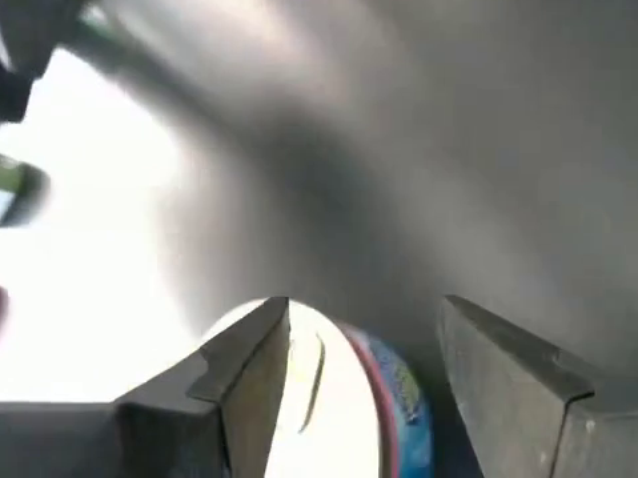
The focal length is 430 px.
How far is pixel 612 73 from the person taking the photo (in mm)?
143

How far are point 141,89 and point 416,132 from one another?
0.880 feet

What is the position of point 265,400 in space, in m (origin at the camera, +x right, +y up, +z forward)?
(-0.010, -0.029, 0.078)

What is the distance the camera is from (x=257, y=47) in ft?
0.901

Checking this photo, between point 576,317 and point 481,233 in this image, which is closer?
point 576,317

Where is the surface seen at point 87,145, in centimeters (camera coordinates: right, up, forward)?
(-21.0, 8.4, 39.5)

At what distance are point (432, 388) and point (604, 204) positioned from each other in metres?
0.082

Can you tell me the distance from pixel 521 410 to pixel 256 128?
21.5cm

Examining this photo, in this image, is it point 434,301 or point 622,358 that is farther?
point 434,301

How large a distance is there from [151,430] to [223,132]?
0.820 ft

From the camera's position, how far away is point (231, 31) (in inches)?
11.82

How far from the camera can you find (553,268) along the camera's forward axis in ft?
0.448

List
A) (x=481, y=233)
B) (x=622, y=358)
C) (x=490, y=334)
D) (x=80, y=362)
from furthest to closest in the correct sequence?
(x=80, y=362), (x=481, y=233), (x=622, y=358), (x=490, y=334)

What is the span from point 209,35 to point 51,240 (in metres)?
0.225

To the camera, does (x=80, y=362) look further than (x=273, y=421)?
Yes

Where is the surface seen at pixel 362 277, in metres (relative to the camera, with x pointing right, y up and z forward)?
(0.018, -0.016, 0.179)

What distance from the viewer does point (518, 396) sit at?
6.9 centimetres

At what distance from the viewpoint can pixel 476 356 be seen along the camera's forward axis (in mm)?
84

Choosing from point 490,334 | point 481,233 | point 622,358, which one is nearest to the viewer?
point 490,334

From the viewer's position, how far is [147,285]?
0.887 ft

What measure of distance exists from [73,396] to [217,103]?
0.214m

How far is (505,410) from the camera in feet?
0.242

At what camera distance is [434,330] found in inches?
6.05
